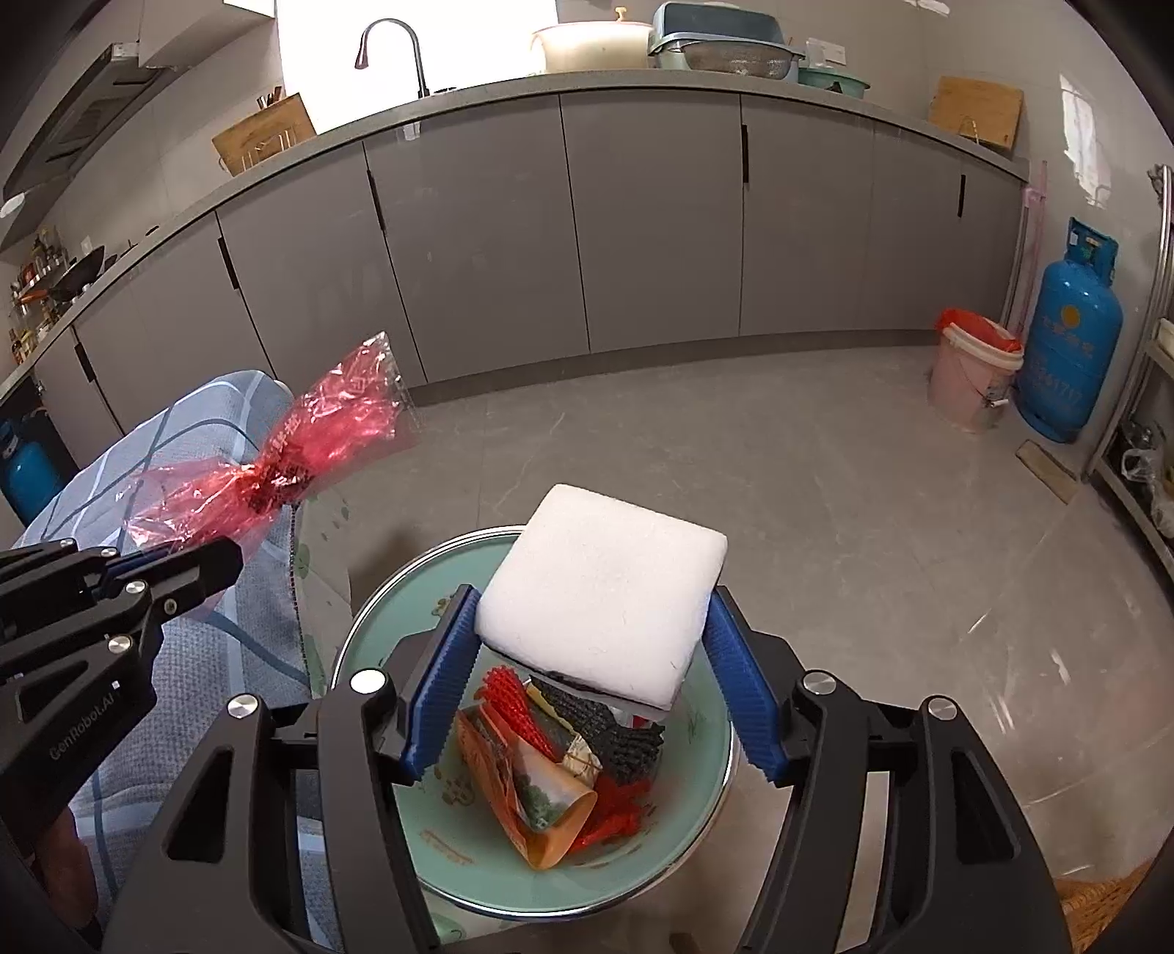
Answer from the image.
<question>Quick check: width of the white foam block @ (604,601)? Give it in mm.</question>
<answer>56 mm</answer>
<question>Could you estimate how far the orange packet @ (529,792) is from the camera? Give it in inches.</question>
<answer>9.2 in</answer>
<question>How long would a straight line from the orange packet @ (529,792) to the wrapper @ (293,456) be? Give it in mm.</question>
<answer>235 mm</answer>
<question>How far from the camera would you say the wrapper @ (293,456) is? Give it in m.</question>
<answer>0.127 m</answer>
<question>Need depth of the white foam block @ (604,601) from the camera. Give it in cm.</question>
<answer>11.2 cm</answer>
